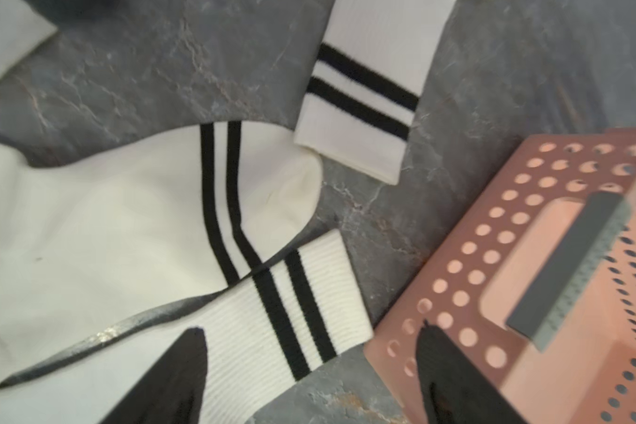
Relative move from jaws to the pink basket at [556, 375]?

Right: 23.7 centimetres, down: 21.2 centimetres and forward: 12.0 centimetres.

Is the white striped sock at [240, 375] found on the right side of the jaws from the camera's view? Yes or no?

No.

In the gripper's camera frame: up or down to point at the white striped sock at [240, 375]?

Down.

Robot self-check: advance 2.1 centimetres in gripper direction; still short of the white striped sock at [240, 375]? Yes or no?

Yes.

